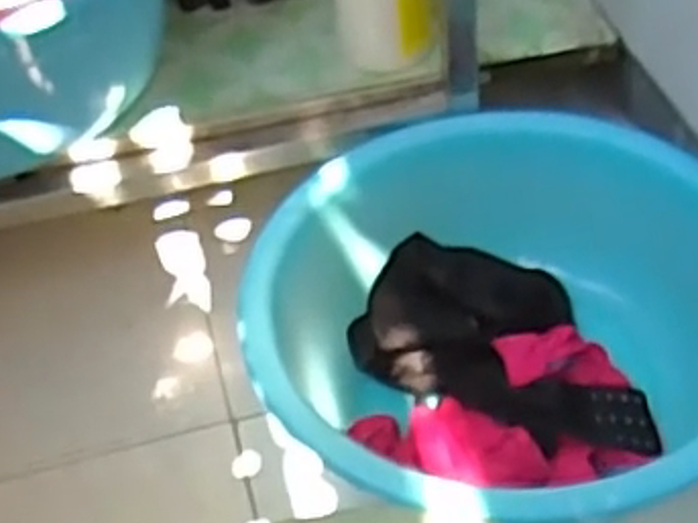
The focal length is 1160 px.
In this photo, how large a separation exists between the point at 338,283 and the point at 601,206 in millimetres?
212

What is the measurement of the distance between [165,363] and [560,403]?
0.34m

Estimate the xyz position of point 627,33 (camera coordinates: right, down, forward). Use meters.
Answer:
(0.228, -0.187, 0.946)

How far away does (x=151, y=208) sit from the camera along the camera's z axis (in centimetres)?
107.4

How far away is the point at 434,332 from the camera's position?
2.790 ft

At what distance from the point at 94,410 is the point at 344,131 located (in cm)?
30.6

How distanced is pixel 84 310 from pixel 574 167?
444 millimetres

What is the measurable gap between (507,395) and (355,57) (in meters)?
0.31

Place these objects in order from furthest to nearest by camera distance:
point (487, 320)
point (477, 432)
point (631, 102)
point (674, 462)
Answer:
point (631, 102) > point (487, 320) > point (477, 432) > point (674, 462)

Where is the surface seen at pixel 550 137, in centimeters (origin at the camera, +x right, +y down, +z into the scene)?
(15.3, -9.4, 87.8)

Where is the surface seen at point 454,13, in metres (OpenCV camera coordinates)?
(0.080, -0.188, 0.877)

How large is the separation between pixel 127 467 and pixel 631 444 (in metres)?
0.38

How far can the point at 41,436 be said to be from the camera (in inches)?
36.48

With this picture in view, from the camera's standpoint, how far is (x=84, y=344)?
39.05 inches

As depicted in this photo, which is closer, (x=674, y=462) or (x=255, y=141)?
(x=674, y=462)

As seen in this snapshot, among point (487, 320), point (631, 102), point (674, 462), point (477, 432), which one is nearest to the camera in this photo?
point (674, 462)

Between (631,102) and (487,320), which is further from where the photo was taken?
(631,102)

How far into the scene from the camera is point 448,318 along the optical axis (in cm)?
86.7

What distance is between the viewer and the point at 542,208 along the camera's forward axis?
0.90 meters

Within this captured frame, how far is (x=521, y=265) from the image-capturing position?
0.93m

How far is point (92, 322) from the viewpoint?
39.72 inches

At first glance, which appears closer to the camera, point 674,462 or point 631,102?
point 674,462

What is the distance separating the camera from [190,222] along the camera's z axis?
1.07 meters
